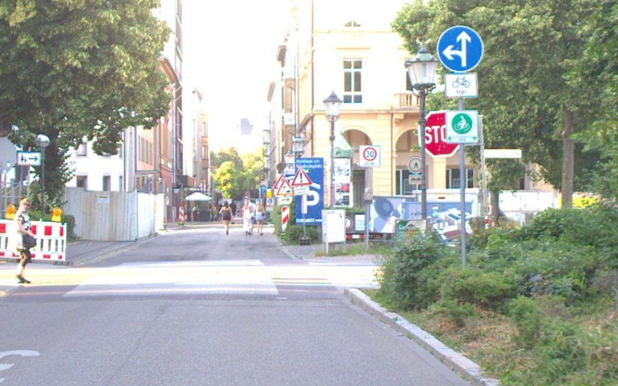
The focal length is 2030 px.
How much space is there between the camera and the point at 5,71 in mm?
55310

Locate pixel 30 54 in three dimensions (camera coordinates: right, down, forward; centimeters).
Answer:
(-735, -363, 5350)

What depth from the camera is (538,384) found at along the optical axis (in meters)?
16.2

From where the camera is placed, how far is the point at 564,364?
595 inches

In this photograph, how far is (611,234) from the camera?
2728 cm

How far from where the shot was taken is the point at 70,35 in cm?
5331

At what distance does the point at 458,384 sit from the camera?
17729 mm

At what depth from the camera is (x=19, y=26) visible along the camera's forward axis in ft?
178

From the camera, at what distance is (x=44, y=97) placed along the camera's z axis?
179 feet

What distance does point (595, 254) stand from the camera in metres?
26.6
